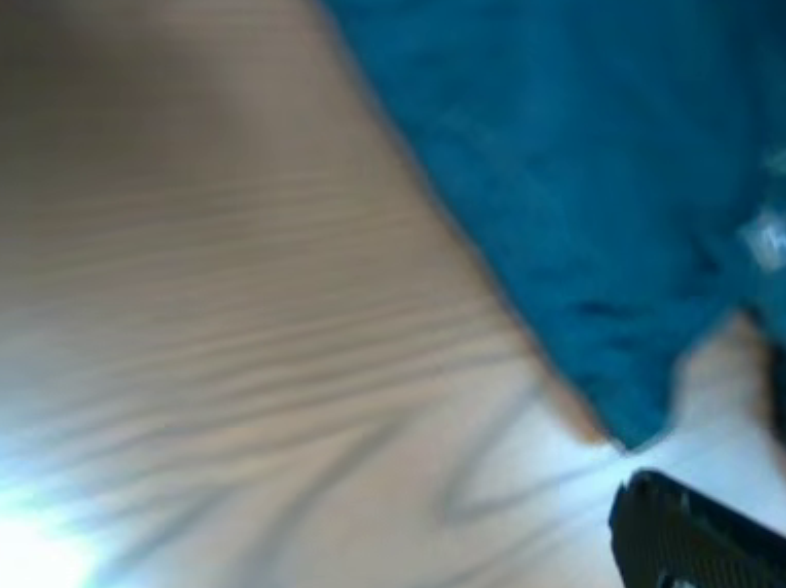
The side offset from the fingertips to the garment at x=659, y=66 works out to 187 mm right.
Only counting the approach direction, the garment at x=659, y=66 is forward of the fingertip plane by 288 mm.
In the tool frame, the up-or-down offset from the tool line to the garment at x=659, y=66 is 17 mm up.
